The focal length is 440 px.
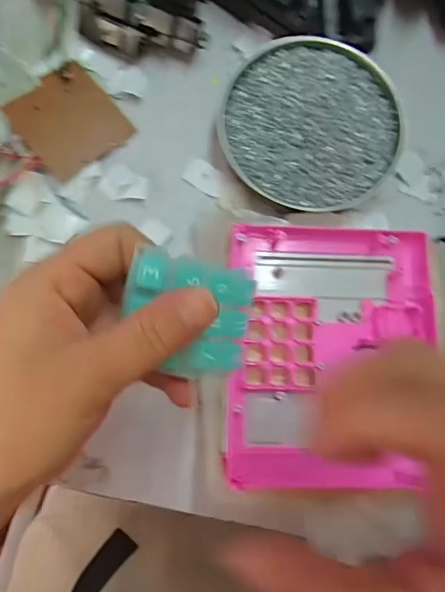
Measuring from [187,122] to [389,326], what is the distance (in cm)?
21.5

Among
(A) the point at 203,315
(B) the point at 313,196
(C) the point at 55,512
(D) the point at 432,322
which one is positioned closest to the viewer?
(A) the point at 203,315

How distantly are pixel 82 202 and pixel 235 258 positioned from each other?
12.8cm

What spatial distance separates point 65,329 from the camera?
16.5 cm

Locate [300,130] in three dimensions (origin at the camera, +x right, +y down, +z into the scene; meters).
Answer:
(0.060, -0.128, 0.338)

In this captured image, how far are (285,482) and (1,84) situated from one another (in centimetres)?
34.5

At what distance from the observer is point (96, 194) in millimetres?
329

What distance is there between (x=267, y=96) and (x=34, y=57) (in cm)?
18.4

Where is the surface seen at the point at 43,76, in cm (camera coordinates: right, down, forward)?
(-13.4, -16.5, 33.0)

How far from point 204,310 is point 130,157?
22.0cm

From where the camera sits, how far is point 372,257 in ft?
0.988

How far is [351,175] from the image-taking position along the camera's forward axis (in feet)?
1.060

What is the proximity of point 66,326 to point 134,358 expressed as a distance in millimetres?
32

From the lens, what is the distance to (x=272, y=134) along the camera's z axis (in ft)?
1.109

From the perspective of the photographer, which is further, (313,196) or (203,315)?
(313,196)

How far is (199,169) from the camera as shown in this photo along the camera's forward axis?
0.338 m

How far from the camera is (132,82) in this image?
34.3 centimetres

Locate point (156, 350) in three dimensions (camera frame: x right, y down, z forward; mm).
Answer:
(-23, 19, 156)

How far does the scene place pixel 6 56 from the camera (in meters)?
0.334

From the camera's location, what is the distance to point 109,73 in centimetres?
34.2

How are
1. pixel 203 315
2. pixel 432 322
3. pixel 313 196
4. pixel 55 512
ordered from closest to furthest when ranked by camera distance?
pixel 203 315, pixel 432 322, pixel 313 196, pixel 55 512
